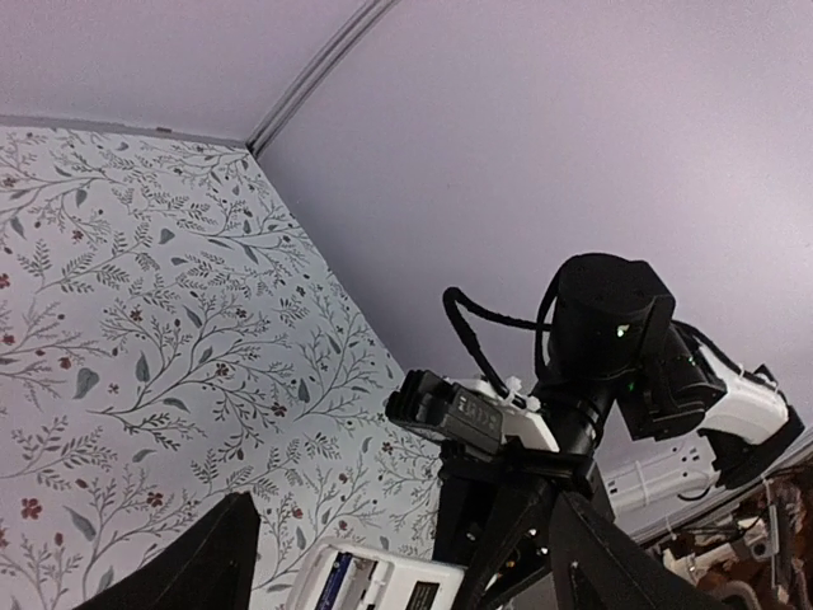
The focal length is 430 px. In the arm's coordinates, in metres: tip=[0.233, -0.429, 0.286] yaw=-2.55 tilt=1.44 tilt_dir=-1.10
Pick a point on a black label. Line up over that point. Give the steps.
Black label: pixel (424, 591)
Spot straight below the gripper: (123, 605)
Gap right in the image ~ 0.082 m
Gap up in the image ~ 0.014 m
Image right, in the arm's axes = (cos(yaw), sin(yaw)) = (cos(-2.55), sin(-2.55)) = (-0.830, -0.558)
Image up, in the arm's axes = (-sin(yaw), cos(yaw)) = (0.558, -0.830)
Move = gap right * image right + gap up * image up = 0.082 * (-0.830, -0.558) + 0.014 * (0.558, -0.830) = (-0.060, -0.057) m
New position = tip + move = (0.233, -0.429) + (-0.060, -0.057) = (0.173, -0.486) m
Length of the move = sqrt((-0.060)**2 + (-0.057)**2) = 0.083 m
Lined up before the move (within 0.02 m)? 0.083 >= 0.02, so no
